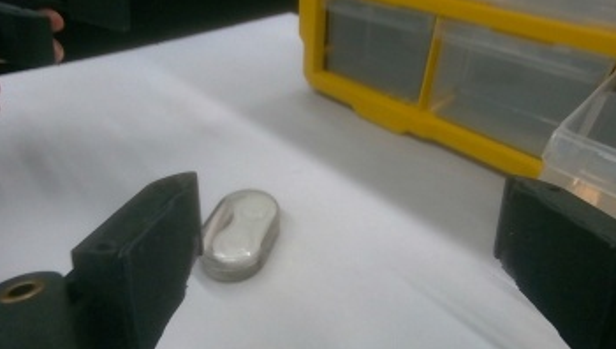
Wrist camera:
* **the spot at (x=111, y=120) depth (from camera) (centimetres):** 35.7
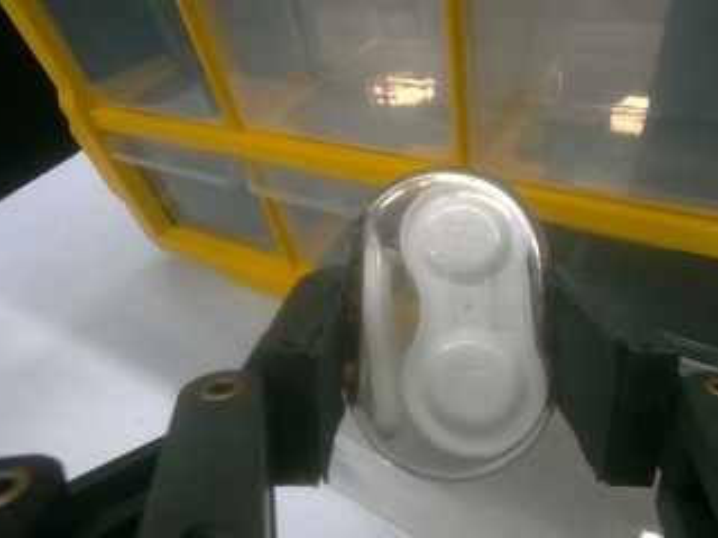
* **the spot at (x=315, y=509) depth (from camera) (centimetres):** 22.7
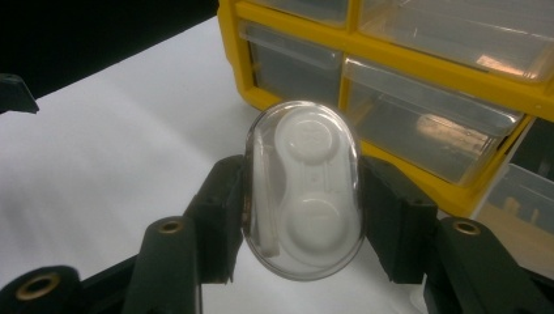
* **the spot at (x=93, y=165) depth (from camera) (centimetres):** 30.4
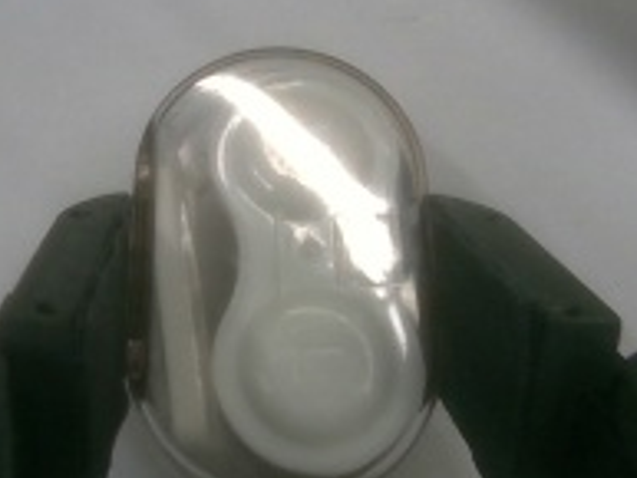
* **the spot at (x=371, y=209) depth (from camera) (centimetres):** 8.5
